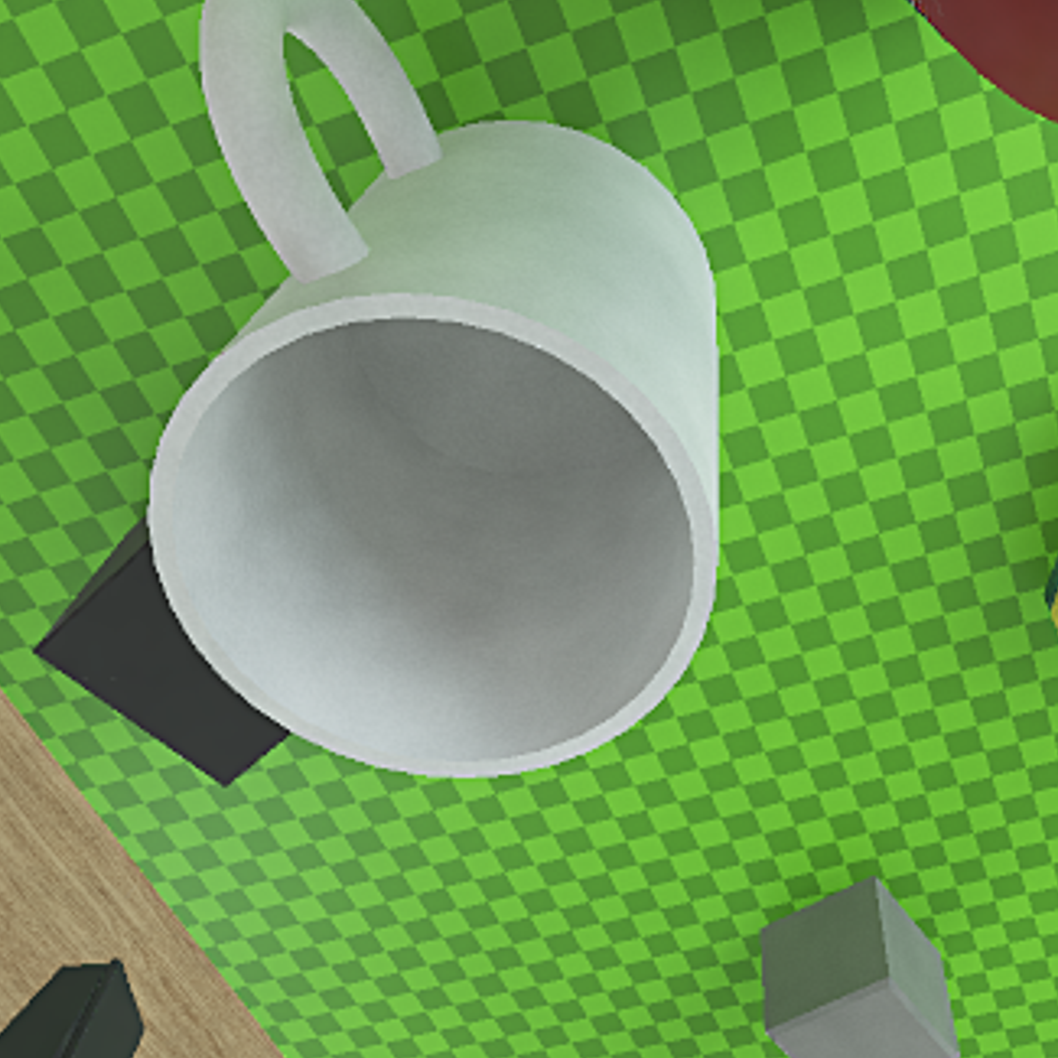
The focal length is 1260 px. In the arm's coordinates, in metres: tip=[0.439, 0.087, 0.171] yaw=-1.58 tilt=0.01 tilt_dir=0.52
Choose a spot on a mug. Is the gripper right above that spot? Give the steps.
Mug: pixel (441, 457)
Spot straight below the gripper: (724, 324)
Error right in the image ≈ -0.057 m
Error up in the image ≈ -0.027 m
Image right, in the arm's axes = (cos(yaw), sin(yaw)) = (cos(-1.58), sin(-1.58)) = (-0.009, -1.000)
Image up, in the arm's axes = (-sin(yaw), cos(yaw)) = (1.000, -0.009)
Move = error right · image right + error up · image up = -0.057 · (-0.009, -1.000) + (-0.027) · (1.000, -0.009) = (-0.026, 0.057) m
New position = tip + move = (0.439, 0.087) + (-0.026, 0.057) = (0.413, 0.144) m
Length of the move = √((-0.026)² + 0.057²) = 0.063 m
Lined up (within 0.02 m)? 0.063 ≥ 0.02, so no
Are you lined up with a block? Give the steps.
Block: pixel (857, 994)
Spot straight below the gripper: (724, 324)
Error right in the image ≈ 0.032 m
Error up in the image ≈ -0.152 m
Image right, in the arm's axes = (cos(yaw), sin(yaw)) = (cos(-1.58), sin(-1.58)) = (-0.009, -1.000)
Image up, in the arm's axes = (-sin(yaw), cos(yaw)) = (1.000, -0.009)
Move = error right · image right + error up · image up = 0.032 · (-0.009, -1.000) + (-0.152) · (1.000, -0.009) = (-0.152, -0.031) m
New position = tip + move = (0.439, 0.087) + (-0.152, -0.031) = (0.287, 0.056) m
Length of the move = √((-0.152)² + (-0.031)²) = 0.155 m
Lined up (within 0.02 m)? 0.155 ≥ 0.02, so no
